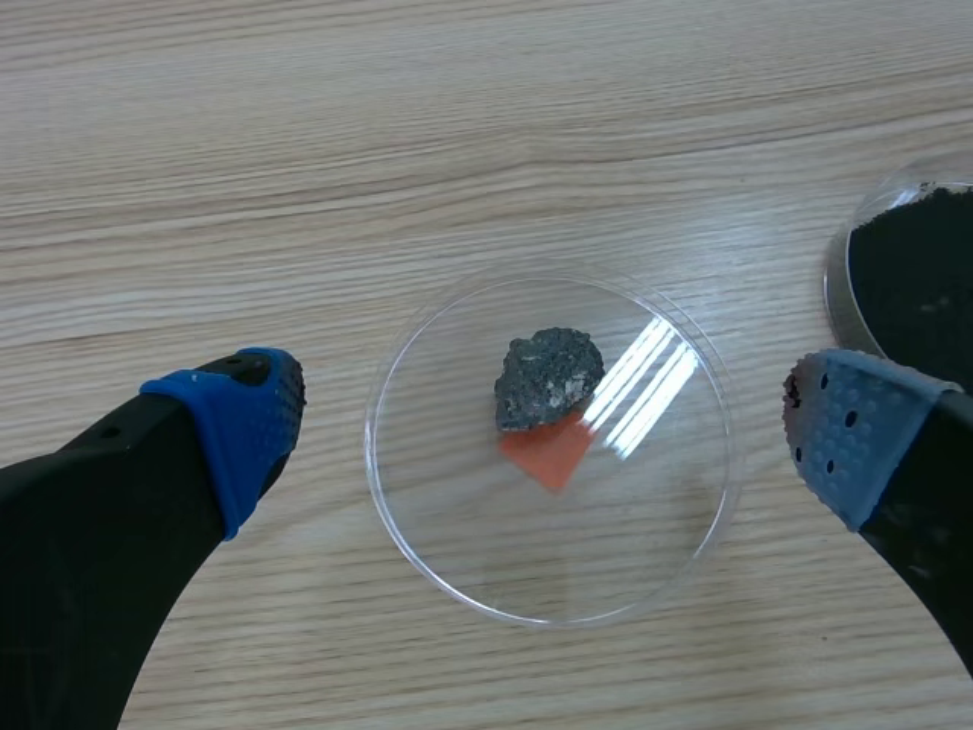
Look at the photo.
Which of the rough dark grey mineral or the petri dish at (586, 554) would leave less free room in a box after being packed? -> The petri dish
Which would more easily pass through a narrow gap, the rough dark grey mineral or the petri dish at (586, 554)? -> The rough dark grey mineral
